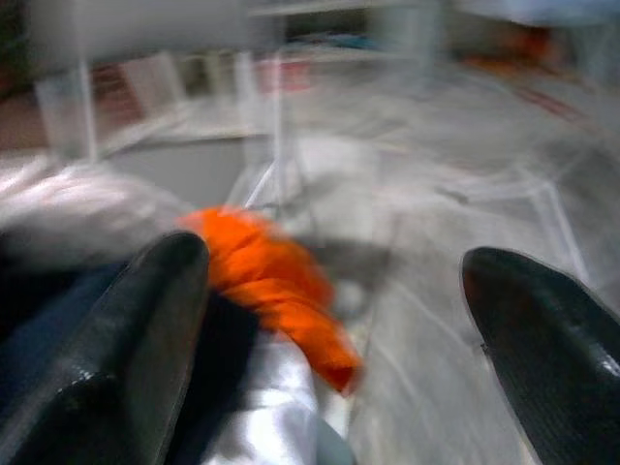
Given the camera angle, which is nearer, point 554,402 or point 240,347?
point 554,402

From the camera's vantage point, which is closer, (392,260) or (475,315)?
(475,315)

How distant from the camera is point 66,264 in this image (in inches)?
8.60

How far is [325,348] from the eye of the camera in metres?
0.28

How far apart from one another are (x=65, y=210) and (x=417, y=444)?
0.74 meters

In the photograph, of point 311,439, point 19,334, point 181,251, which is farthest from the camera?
point 311,439

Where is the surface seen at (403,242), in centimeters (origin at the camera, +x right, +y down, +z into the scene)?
(25.7, 3.0, 109.7)

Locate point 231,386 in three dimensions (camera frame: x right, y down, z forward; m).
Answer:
(-0.043, 0.083, 0.210)

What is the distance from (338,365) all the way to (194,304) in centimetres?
22.7

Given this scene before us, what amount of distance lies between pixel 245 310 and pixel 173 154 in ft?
2.25

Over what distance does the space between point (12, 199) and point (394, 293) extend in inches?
34.36

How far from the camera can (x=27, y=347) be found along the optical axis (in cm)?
17.6

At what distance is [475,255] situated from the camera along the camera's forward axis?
9.6 cm

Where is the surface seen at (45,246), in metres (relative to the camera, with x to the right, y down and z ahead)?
(-0.142, 0.008, 0.208)

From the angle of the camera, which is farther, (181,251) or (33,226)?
(33,226)

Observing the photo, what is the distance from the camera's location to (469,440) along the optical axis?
2.370ft

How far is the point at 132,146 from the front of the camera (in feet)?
2.96

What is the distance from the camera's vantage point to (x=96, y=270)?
22.2 cm

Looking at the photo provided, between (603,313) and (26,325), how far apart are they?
22.1 centimetres

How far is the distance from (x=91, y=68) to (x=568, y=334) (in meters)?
0.94

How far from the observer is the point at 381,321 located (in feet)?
3.06

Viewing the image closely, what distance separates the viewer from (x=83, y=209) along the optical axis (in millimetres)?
222

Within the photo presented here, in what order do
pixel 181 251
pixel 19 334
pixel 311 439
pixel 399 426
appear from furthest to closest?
pixel 399 426, pixel 311 439, pixel 19 334, pixel 181 251
